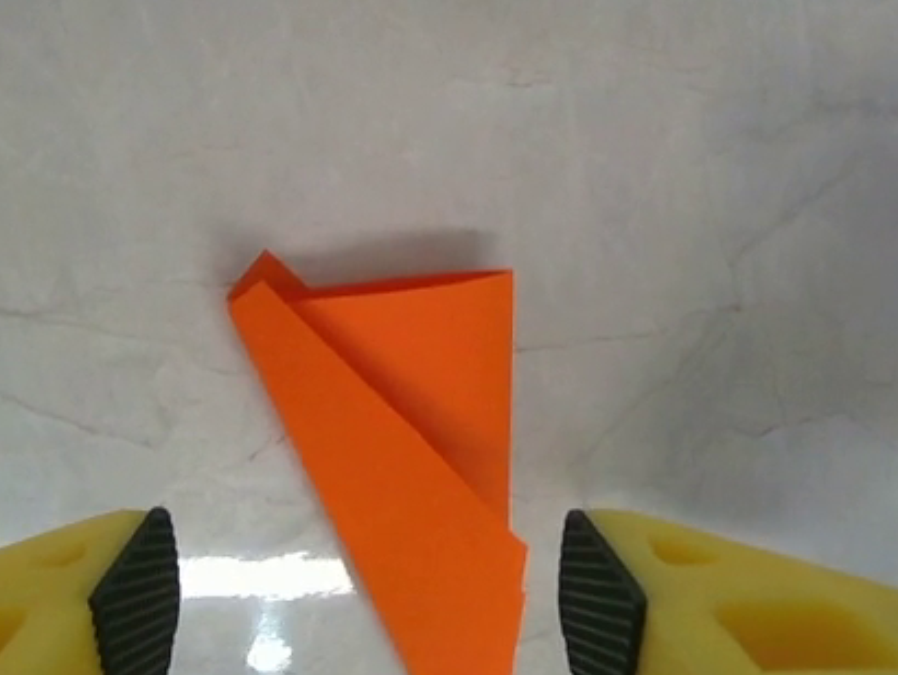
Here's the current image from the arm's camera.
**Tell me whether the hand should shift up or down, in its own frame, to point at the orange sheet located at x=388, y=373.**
Down.

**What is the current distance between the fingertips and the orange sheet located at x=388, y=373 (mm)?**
Approximately 137 millimetres.

